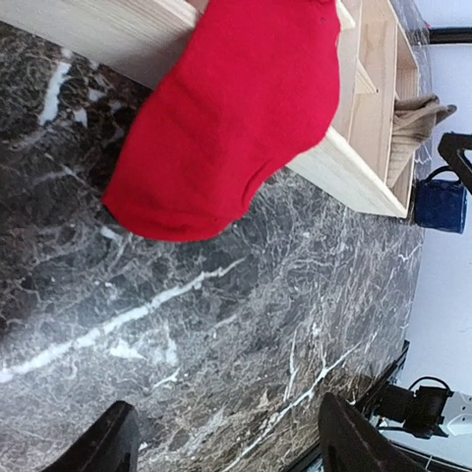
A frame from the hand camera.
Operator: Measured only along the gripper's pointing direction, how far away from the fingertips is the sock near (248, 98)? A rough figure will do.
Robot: 5cm more.
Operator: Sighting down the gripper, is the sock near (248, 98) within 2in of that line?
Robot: No
